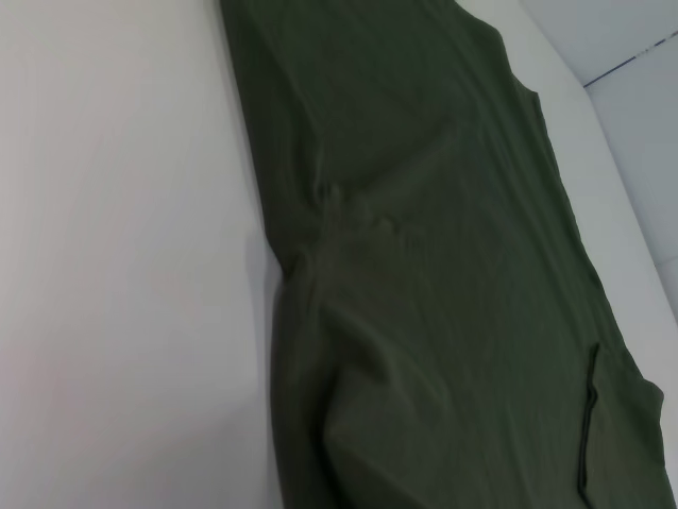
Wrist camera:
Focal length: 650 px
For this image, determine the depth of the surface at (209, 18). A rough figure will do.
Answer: 33 centimeters
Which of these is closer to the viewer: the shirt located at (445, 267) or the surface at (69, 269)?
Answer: the surface at (69, 269)
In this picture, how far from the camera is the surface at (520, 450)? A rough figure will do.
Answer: 38 centimeters
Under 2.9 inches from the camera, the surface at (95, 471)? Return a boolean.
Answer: false
